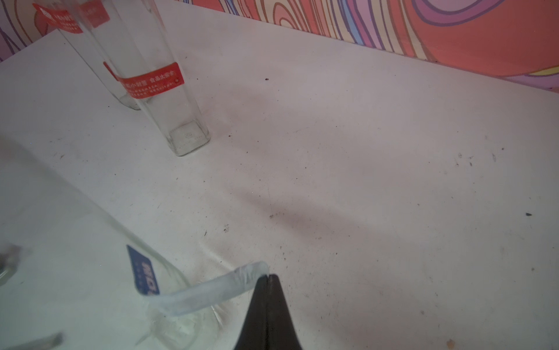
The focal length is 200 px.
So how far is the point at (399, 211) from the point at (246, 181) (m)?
~0.185 m
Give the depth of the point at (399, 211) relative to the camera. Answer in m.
~0.228 m
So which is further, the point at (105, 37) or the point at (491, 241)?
the point at (491, 241)
